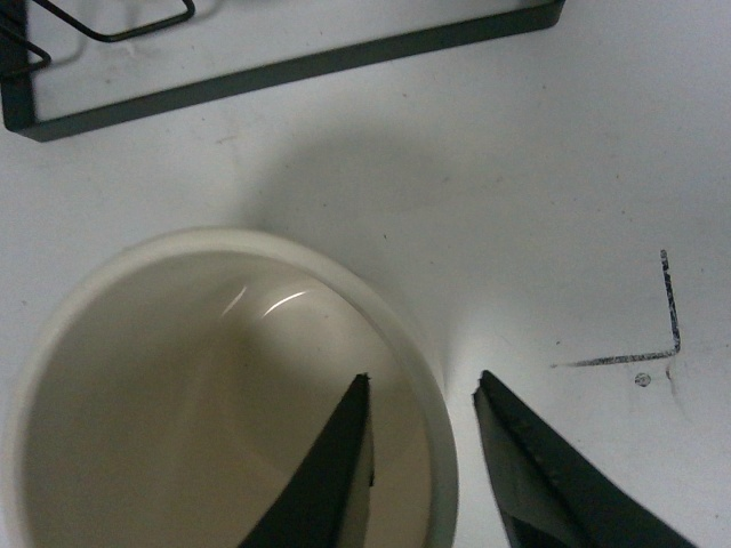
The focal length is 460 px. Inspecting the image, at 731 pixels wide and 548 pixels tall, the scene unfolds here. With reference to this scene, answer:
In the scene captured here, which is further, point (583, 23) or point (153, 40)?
point (153, 40)

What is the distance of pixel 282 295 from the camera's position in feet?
0.545

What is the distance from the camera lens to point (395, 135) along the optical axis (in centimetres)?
17.0

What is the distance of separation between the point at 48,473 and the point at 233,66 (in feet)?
0.499

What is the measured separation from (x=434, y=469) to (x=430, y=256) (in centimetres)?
9.6

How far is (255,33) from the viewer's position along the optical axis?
17.8cm

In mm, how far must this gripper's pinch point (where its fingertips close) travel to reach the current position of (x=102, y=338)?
68

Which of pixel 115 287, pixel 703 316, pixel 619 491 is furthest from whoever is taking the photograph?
pixel 703 316

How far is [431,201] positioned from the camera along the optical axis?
16.7cm

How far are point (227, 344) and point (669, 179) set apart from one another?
0.163 metres

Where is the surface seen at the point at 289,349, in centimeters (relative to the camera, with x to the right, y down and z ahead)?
(-2.8, 2.6, 16.8)

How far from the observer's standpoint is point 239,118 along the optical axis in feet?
0.596

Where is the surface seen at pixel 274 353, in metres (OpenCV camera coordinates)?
(-0.034, 0.027, 0.168)

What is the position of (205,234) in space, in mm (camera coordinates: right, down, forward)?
(-32, -9, 91)

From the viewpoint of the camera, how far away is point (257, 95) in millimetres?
181

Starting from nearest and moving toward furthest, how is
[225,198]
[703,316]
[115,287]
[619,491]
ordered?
[619,491]
[115,287]
[703,316]
[225,198]

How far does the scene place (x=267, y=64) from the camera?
0.580ft

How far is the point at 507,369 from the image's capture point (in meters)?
0.160

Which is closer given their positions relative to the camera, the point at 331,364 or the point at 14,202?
the point at 331,364

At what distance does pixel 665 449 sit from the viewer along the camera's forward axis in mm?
150

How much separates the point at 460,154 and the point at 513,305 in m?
0.058

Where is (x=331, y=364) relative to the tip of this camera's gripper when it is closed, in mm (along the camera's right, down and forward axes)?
(-20, 8, 65)

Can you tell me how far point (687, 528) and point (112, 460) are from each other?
176mm

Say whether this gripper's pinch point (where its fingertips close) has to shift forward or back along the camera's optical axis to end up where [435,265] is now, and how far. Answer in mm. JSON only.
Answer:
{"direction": "forward", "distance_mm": 65}

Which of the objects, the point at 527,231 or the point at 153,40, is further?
the point at 153,40

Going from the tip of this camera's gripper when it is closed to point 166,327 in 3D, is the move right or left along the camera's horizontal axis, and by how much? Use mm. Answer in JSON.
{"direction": "left", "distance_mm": 62}
